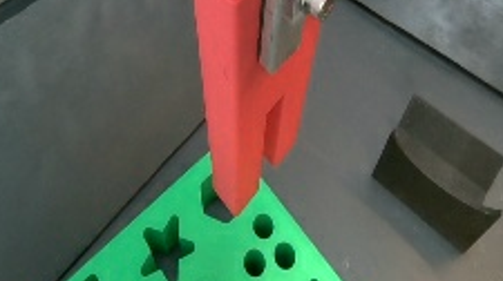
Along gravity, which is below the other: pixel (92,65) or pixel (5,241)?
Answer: Pixel (5,241).
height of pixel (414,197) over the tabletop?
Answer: 1.9 cm.
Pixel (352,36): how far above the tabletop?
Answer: 0.0 cm.
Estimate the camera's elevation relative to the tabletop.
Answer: 40.1 cm.
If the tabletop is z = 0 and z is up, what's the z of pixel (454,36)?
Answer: 2.9 cm.
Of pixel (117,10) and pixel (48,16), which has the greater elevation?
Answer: Pixel (48,16).
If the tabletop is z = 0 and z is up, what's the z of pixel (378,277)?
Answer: 0.0 cm.
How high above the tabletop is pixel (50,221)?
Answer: 3.8 cm.
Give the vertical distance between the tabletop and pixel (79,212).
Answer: 2.7 cm.
